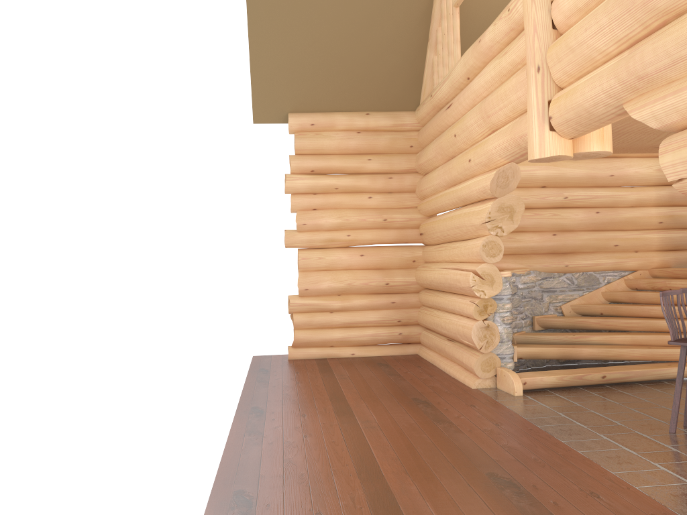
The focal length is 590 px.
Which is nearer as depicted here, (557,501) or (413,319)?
(557,501)

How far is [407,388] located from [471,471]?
3157mm

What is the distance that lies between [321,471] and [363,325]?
5959 mm

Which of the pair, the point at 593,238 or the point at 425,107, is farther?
the point at 425,107

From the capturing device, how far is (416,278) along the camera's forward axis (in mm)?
10602

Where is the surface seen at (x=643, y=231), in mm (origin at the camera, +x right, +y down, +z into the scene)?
(4681, -403, 9276)

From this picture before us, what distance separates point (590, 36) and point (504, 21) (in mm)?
1993

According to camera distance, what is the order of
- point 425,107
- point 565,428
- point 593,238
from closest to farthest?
1. point 565,428
2. point 593,238
3. point 425,107

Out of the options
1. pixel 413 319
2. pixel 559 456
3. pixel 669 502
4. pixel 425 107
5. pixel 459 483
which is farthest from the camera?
pixel 413 319

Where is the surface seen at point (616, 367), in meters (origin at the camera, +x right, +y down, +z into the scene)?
(3.58, 1.45, 7.81)

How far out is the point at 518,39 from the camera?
6148 millimetres

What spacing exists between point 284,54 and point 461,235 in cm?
429

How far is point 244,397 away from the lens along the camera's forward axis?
7585 millimetres

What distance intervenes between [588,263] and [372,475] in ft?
19.5

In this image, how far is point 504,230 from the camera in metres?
7.49

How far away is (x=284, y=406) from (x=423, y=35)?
21.3 feet

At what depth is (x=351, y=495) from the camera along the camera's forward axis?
4294 millimetres

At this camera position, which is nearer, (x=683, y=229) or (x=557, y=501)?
(x=557, y=501)

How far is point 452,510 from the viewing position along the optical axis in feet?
13.0

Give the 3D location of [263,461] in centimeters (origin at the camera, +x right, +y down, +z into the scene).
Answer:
(-68, 175, 509)

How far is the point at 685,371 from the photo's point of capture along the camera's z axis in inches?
305

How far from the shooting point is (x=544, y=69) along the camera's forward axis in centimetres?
546

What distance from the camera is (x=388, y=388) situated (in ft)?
25.9
